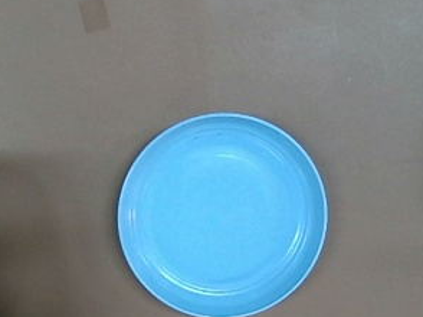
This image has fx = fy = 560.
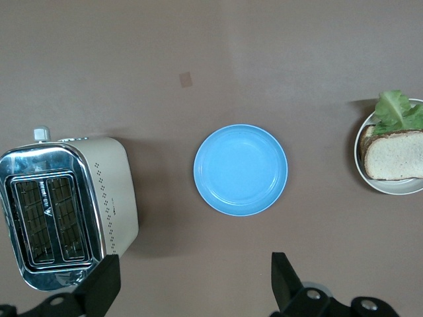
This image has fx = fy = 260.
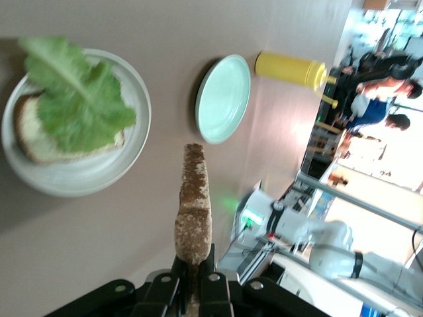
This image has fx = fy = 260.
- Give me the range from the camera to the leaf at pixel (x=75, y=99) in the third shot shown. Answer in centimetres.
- 30.2cm.
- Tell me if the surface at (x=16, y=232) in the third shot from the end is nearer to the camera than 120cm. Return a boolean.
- True
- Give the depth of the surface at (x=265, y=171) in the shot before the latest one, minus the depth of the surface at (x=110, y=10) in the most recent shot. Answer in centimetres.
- 22.0cm.
